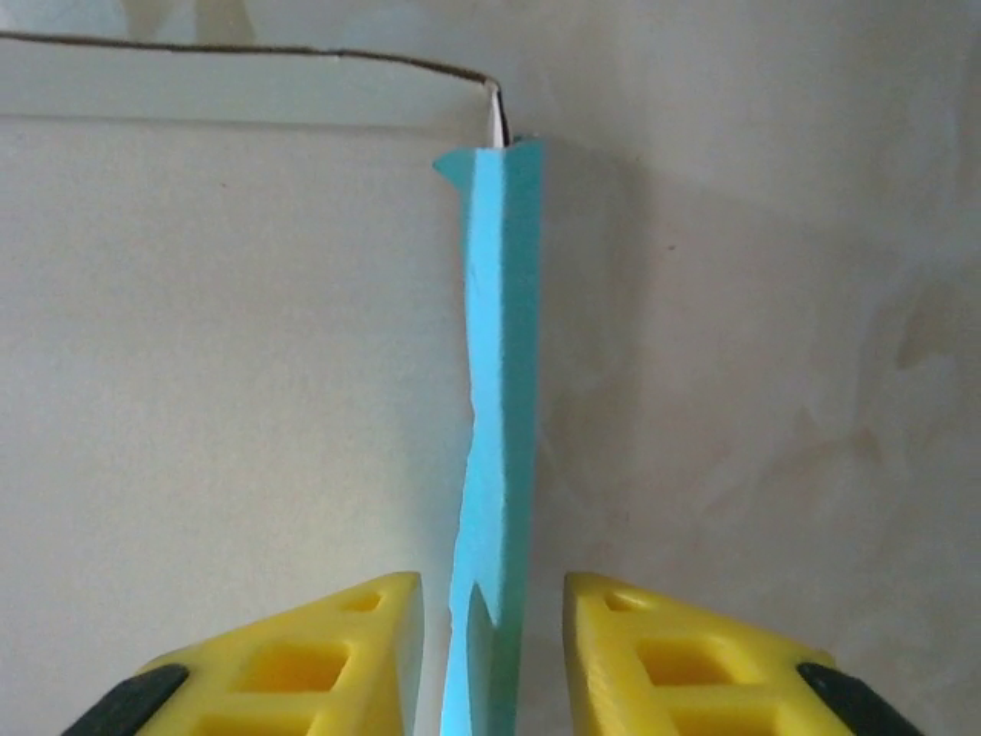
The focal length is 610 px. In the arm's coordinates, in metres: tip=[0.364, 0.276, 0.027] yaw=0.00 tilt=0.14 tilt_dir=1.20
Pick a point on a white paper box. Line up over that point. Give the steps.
White paper box: pixel (215, 338)
Going straight down, the gripper lands at: (494, 602)
Offset right in the image ~ -0.042 m
Offset up in the image ~ 0.038 m
Image right, in the arm's axes = (cos(yaw), sin(yaw)) = (cos(0.00), sin(0.00)) = (1.000, 0.000)
Image up, in the arm's axes = (-sin(yaw), cos(yaw)) = (0.000, 1.000)
Move = offset right * image right + offset up * image up = -0.042 * (1.000, 0.000) + 0.038 * (0.000, 1.000) = (-0.042, 0.038) m
New position = tip + move = (0.364, 0.276) + (-0.042, 0.038) = (0.322, 0.314) m
Distance to move = sqrt((-0.042)**2 + 0.038**2) = 0.057 m
Lined up already (within 0.02 m)? 0.057 >= 0.02, so no
